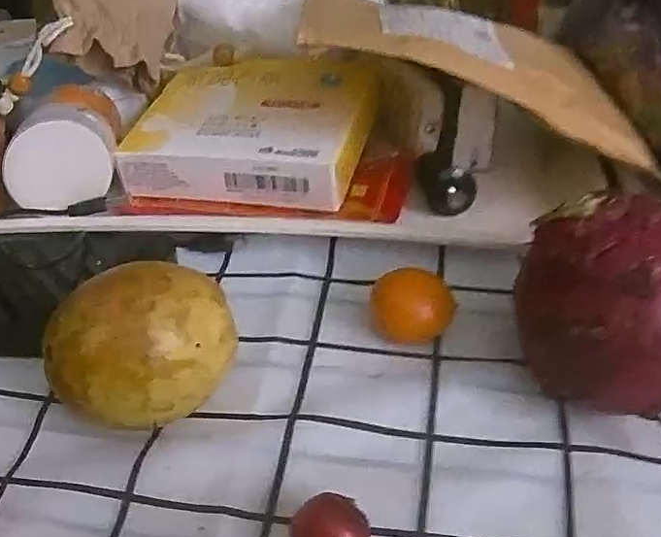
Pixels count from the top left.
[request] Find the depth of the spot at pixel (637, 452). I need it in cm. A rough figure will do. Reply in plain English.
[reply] The spot at pixel (637, 452) sits 23 cm from the camera.
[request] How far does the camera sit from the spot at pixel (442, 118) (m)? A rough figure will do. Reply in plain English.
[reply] The spot at pixel (442, 118) has a depth from the camera of 0.36 m.
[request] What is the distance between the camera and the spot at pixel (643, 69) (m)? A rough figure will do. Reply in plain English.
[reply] The spot at pixel (643, 69) lies at roughly 0.33 m from the camera.
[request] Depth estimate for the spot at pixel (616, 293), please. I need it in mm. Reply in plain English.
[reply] The range from the camera to the spot at pixel (616, 293) is 207 mm.
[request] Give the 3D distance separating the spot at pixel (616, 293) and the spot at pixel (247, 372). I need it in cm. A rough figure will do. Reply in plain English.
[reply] The distance separating the spot at pixel (616, 293) and the spot at pixel (247, 372) is roughly 13 cm.
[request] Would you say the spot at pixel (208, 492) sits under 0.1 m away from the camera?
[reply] Nope
